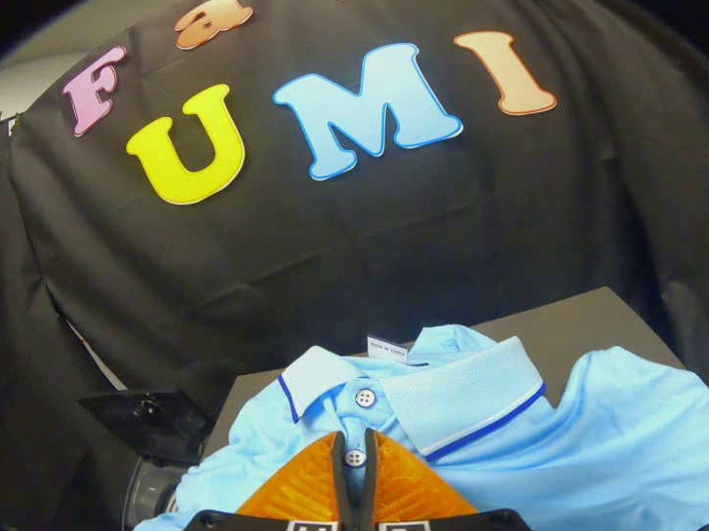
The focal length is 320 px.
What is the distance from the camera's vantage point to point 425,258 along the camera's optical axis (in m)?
0.737

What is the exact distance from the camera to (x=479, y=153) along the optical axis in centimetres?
62.8

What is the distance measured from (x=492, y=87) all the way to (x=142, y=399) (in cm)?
95.0

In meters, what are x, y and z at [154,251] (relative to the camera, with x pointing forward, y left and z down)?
(0.714, 0.515, -0.060)

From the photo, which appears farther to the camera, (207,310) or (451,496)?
(207,310)

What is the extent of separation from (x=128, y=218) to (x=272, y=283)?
0.451 meters

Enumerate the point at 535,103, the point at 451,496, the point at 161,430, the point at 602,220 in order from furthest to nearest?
the point at 602,220 → the point at 535,103 → the point at 161,430 → the point at 451,496

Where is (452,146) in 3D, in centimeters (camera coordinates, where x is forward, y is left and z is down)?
(63.0, -20.8, -30.4)

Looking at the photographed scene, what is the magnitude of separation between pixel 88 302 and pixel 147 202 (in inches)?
14.75

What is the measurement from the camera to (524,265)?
715 millimetres

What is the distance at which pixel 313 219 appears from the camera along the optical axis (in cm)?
72.4

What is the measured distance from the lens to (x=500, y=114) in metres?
0.582

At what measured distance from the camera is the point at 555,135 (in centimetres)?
57.7

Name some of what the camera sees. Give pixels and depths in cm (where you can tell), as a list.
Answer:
- shirt [607,474]
- collar [455,386]
- button [354,457]
- dark board [568,322]
- grey fitting [150,489]: 39.6 cm

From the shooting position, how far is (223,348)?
808mm

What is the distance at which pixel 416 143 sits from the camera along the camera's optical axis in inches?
25.13

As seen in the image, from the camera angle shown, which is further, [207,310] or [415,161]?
[207,310]

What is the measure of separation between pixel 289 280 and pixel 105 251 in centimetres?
53.4
